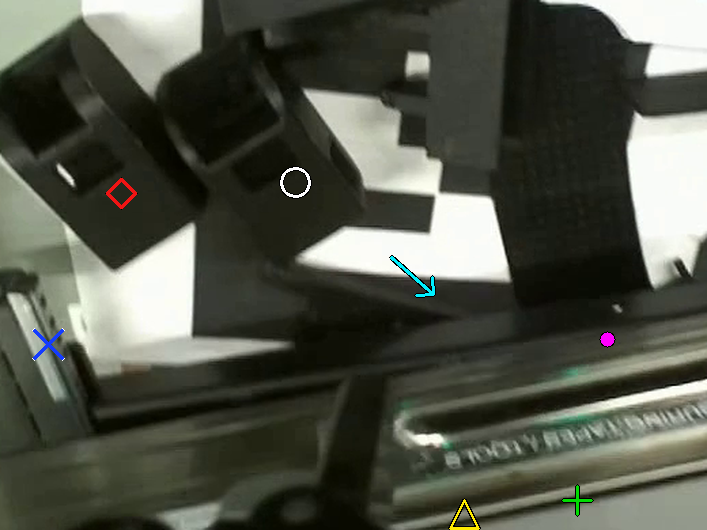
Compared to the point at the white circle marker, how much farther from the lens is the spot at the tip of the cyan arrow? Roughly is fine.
Approximately 7 cm.
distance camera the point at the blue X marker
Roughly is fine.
Approximately 43 cm.
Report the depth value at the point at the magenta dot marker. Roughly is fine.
Approximately 40 cm.
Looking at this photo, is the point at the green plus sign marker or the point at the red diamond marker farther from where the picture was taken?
The point at the red diamond marker.
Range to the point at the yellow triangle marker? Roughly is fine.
Approximately 33 cm.
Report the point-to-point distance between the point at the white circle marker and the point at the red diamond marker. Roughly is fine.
Approximately 7 cm.
